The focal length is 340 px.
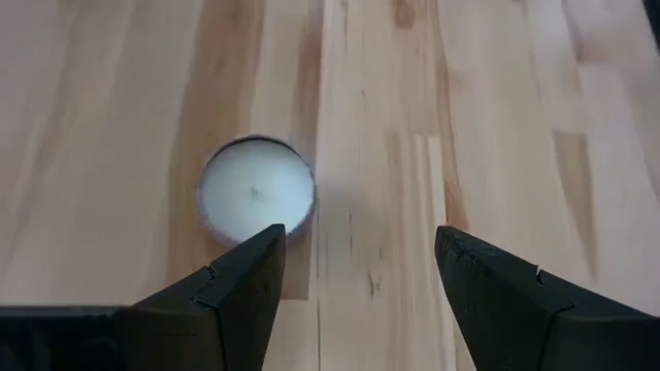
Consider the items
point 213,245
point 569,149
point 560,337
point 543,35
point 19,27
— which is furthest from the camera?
point 543,35

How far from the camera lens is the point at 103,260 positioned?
0.581ft

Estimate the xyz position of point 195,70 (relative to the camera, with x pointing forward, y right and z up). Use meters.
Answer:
(0.223, -0.092, 0.079)

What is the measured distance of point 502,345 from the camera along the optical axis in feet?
0.238

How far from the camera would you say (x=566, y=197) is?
0.803 ft

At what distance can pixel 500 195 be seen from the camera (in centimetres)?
23.5

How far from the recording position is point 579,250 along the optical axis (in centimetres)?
23.2

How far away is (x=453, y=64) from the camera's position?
0.871 ft

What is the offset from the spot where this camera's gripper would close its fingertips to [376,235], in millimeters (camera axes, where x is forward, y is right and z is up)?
(100, 18, -10)

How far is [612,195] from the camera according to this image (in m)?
0.252

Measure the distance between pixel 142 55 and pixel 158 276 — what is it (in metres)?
0.145

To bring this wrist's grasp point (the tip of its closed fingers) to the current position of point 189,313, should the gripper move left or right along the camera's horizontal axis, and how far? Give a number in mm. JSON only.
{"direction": "left", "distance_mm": 34}

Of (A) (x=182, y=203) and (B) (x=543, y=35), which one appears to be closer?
(A) (x=182, y=203)

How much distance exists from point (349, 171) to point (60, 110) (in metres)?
0.179

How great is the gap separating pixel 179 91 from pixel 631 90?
37.3cm

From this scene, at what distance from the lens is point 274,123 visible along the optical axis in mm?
221

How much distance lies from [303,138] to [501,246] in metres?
0.150

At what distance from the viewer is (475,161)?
0.240 metres

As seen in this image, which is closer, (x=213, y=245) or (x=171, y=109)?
(x=213, y=245)

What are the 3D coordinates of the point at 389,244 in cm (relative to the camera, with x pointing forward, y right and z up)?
(20.9, 3.5, -3.5)

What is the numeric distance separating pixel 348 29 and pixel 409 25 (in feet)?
0.176

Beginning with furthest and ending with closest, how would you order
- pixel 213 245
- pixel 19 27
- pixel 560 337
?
1. pixel 19 27
2. pixel 213 245
3. pixel 560 337

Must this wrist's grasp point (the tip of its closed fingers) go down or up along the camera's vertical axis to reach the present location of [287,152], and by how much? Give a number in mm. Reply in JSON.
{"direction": "up", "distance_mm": 39}

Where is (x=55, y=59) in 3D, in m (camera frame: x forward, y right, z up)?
(0.208, -0.174, 0.082)

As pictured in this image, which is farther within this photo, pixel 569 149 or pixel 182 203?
pixel 569 149

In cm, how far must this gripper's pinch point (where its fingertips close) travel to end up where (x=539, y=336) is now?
5.7

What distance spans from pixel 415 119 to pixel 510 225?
9.9 cm
